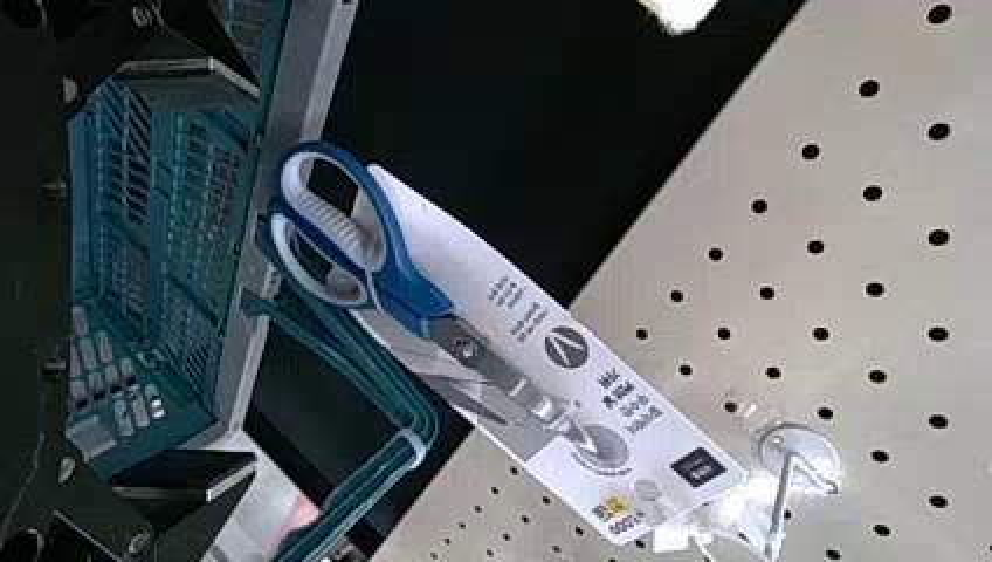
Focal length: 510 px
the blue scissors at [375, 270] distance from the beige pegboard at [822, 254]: 0.19 m
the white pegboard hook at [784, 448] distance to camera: 0.25 m
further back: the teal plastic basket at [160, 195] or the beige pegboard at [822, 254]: the teal plastic basket
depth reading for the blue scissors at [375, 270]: 0.20 m
